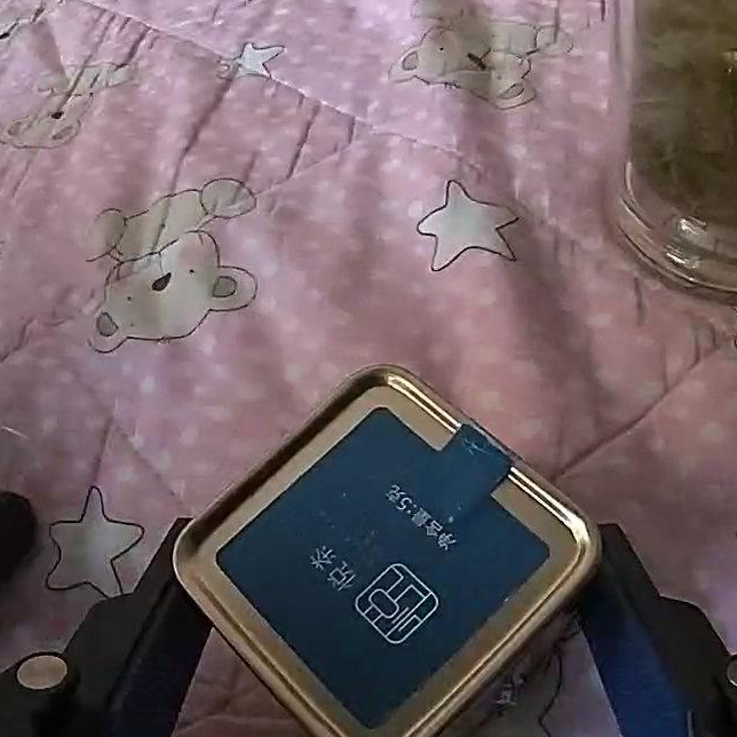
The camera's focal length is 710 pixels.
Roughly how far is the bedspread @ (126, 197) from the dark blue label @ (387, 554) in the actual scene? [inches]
7.3

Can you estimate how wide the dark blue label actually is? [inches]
1.6

